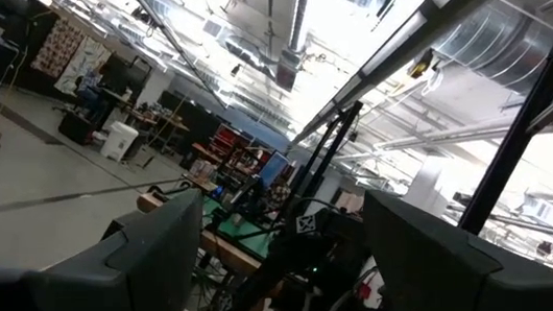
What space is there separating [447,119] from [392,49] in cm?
268.9

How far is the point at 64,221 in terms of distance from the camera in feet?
9.451

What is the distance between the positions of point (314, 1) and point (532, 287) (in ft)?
12.236

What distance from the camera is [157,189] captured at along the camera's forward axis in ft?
6.777

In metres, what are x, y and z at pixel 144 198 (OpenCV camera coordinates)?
(-0.712, 0.232, 1.786)

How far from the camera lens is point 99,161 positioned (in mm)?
5101

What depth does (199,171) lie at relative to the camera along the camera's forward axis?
2.354 meters

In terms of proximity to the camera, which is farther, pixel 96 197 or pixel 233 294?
pixel 96 197

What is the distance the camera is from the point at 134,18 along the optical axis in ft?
18.470

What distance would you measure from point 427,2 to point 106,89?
5313 millimetres

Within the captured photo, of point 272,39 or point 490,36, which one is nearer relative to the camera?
point 490,36

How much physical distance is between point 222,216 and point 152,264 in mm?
1930

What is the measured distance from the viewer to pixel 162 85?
5916mm

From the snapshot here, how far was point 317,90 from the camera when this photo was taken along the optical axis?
5626mm

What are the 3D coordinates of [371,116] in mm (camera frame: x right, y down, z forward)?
(1509, -628, 5470)

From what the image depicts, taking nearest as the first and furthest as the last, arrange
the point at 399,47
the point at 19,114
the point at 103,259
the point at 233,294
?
the point at 103,259 → the point at 233,294 → the point at 399,47 → the point at 19,114

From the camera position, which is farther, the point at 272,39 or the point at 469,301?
the point at 272,39

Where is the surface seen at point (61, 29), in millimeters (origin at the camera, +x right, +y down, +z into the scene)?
(-3420, -1996, 5078)

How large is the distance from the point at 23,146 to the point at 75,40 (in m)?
2.113

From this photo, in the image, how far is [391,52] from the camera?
2.277m

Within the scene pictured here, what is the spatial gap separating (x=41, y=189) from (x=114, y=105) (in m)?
2.832

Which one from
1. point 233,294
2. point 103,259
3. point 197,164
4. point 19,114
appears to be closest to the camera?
point 103,259

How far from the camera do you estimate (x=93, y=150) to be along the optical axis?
5.360m
